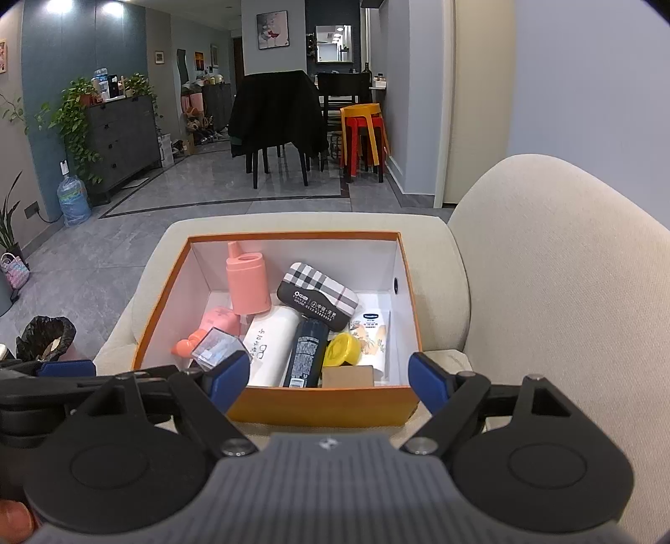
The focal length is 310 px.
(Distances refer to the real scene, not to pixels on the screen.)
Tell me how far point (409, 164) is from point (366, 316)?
1.570 m

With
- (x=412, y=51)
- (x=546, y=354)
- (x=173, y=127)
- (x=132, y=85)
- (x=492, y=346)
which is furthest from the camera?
(x=173, y=127)

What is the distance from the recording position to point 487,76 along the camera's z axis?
53.49 inches

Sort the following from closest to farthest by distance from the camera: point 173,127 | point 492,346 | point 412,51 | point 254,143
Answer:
point 492,346 → point 412,51 → point 254,143 → point 173,127

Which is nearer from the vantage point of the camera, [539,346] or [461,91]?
[539,346]

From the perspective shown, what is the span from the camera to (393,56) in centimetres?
170.5

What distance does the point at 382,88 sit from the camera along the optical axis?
214.3 centimetres

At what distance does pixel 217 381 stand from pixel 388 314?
364 millimetres

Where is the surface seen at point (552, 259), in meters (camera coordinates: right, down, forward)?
(0.266, -0.028, 0.307)

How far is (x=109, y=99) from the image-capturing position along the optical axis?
82.35 inches

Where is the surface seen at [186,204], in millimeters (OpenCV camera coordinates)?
(-1030, -561, 2039)

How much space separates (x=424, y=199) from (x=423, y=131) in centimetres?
44.3

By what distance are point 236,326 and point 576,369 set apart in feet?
1.346

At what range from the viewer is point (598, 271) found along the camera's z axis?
237 millimetres

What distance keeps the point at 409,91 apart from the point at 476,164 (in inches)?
24.25

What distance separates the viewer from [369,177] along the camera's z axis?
2.327 metres

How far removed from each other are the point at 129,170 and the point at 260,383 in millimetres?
3189

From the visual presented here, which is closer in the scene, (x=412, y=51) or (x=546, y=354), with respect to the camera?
(x=546, y=354)

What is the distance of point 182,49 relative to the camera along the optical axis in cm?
353.6

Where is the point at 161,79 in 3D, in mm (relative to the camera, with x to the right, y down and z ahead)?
(-2346, -2830, 3195)

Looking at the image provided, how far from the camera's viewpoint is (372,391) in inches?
10.09

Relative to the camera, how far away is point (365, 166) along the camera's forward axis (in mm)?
2443
